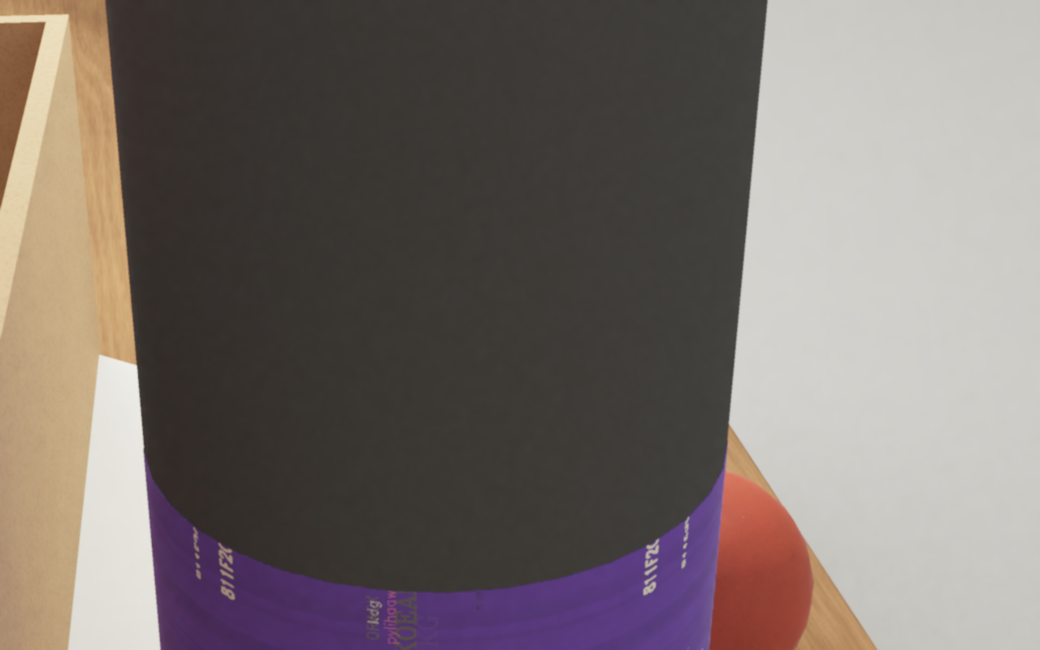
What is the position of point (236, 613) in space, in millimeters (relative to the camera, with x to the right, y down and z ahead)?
(-39, 40, 246)

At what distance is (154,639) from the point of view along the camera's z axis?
0.472 m

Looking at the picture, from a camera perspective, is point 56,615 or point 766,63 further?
point 766,63

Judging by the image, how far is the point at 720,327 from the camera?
24.2 centimetres

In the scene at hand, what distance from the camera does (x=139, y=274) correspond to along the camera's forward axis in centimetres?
23.9

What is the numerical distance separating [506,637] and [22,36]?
373 millimetres

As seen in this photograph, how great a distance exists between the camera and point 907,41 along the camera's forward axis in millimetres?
3112

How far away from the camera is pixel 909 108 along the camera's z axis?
9.244 ft

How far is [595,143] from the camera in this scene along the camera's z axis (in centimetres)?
21.0

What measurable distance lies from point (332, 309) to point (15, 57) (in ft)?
1.229

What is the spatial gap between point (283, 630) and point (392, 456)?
34mm

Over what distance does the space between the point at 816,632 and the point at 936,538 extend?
4.332 ft

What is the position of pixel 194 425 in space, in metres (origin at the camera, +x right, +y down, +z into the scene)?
(-0.043, 0.013, 0.237)

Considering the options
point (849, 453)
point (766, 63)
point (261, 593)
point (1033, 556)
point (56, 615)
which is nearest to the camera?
point (261, 593)

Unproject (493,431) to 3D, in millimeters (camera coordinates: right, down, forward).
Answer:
(-3, 13, 223)

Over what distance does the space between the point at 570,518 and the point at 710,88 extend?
2.31 inches

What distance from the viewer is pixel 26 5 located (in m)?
0.949

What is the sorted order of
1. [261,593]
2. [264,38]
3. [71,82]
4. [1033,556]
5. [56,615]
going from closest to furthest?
[264,38]
[261,593]
[56,615]
[71,82]
[1033,556]

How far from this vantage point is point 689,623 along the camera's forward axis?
0.863ft

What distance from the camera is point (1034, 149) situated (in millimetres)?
2678

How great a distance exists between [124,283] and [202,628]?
42.4cm

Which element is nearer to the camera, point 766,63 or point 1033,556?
point 1033,556
